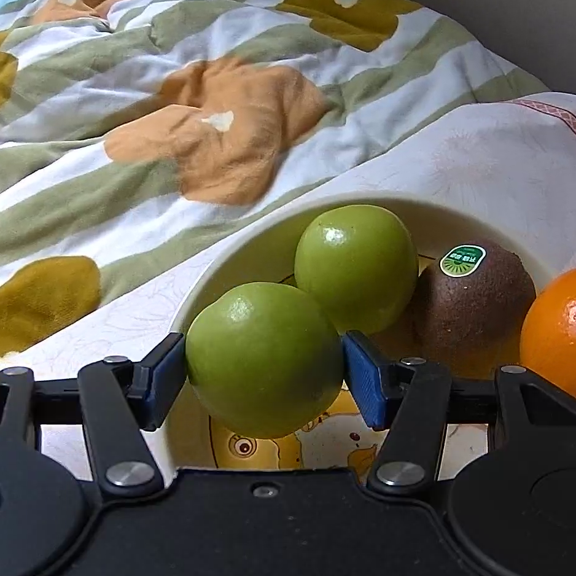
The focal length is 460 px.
To move the view from the green apple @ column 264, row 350 over to the kiwi, should the frame pan right or left?
A) left B) right
Answer:
B
Which way would a fan aimed from the green apple at the kiwi push the air, right or left as seen by the camera?
A) left B) right
Answer:
B
